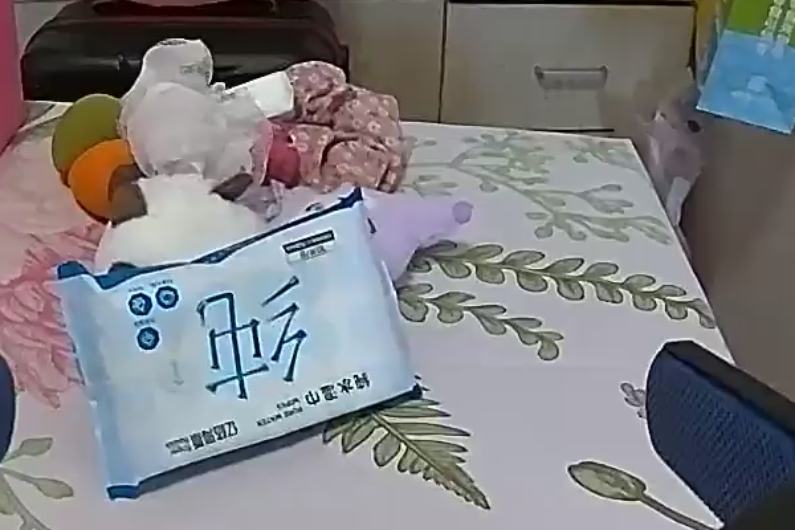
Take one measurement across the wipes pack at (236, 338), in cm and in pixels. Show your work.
Real size ~ 7.0 cm
Edges: (215, 254), (263, 441)
Size in the image = sqrt((263 - 215)**2 + (441 - 254)**2) = 193 px
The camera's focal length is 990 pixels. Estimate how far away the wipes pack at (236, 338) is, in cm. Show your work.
Distance = focal length * real size / size in the image = 990 * 7.0 / 193 = 35.9 cm
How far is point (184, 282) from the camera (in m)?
0.34
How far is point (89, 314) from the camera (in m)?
0.32
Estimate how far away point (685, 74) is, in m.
1.30
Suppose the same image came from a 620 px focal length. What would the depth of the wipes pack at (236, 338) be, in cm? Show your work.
Distance = focal length * real size / size in the image = 620 * 7.0 / 193 = 22.5 cm
